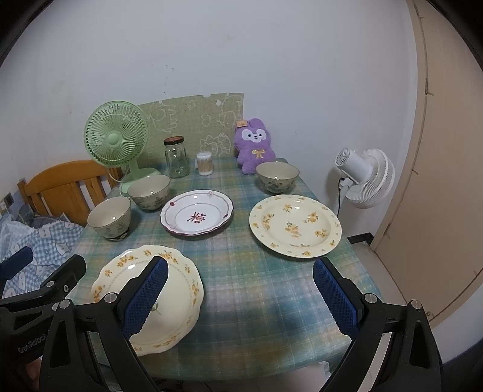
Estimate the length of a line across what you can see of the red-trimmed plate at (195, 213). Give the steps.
Real size ≈ 17.4 cm
Edge pixels: (160, 218), (232, 206)
Size in the image = √((232 - 160)² + (218 - 206)²) = 73 px
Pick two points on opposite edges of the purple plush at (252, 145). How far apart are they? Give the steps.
Real size ≈ 12.2 cm
Edge pixels: (237, 150), (270, 141)
Size in the image = √((270 - 237)² + (150 - 141)²) = 34 px
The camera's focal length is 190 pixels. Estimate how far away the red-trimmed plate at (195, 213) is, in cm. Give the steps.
Distance from the camera = focal length × real size / size in the image = 190 × 17.4 / 73 = 45.3 cm
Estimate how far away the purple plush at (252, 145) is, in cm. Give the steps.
Distance from the camera = focal length × real size / size in the image = 190 × 12.2 / 34 = 68.2 cm
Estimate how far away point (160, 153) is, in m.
0.707
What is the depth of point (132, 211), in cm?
48.3
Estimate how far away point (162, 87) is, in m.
0.554
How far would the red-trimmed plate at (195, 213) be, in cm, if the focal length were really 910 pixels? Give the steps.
Distance from the camera = focal length × real size / size in the image = 910 × 17.4 / 73 = 216.9 cm
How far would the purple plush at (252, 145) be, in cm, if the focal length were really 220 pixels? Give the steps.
Distance from the camera = focal length × real size / size in the image = 220 × 12.2 / 34 = 78.9 cm
